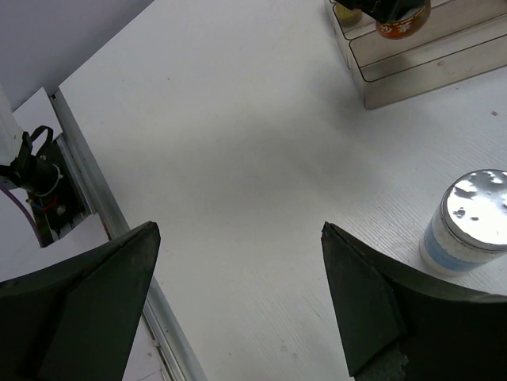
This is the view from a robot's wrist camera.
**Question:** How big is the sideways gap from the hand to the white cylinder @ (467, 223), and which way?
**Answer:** right: 156 mm

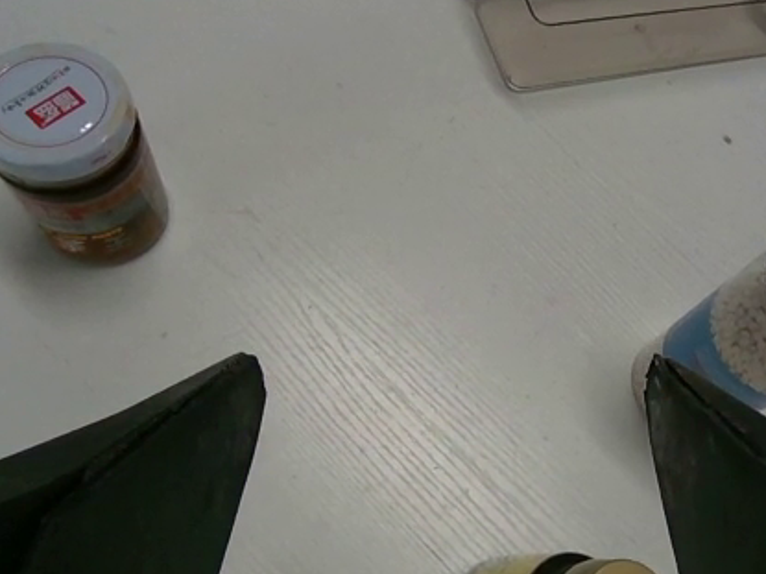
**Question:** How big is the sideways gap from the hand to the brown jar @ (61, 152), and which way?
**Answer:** left: 162 mm

